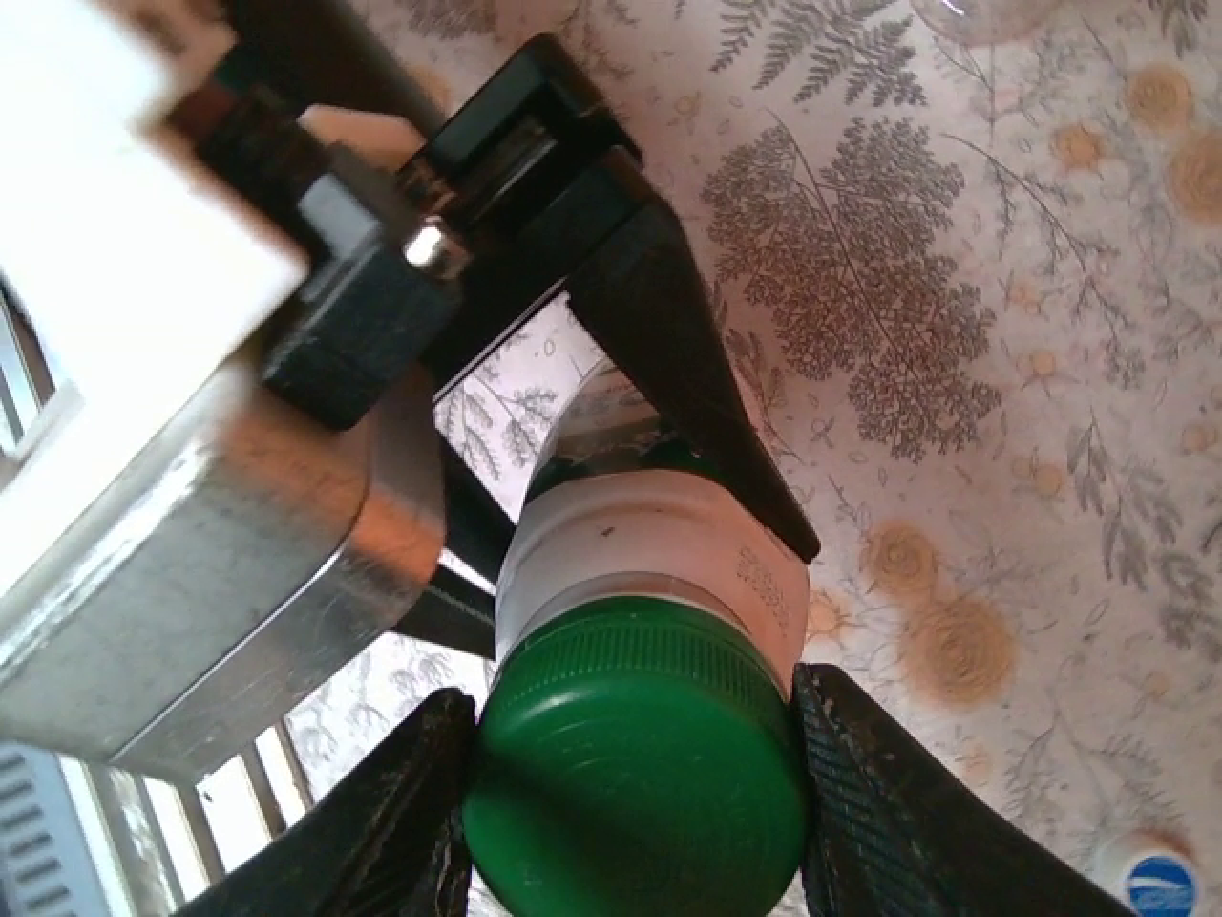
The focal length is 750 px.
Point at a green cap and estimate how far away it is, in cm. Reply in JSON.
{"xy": [638, 791], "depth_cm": 7.9}
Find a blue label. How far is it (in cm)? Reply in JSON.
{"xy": [1159, 887], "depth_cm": 26.8}
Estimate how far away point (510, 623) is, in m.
0.103
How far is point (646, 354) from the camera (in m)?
0.113
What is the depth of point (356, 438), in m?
0.065
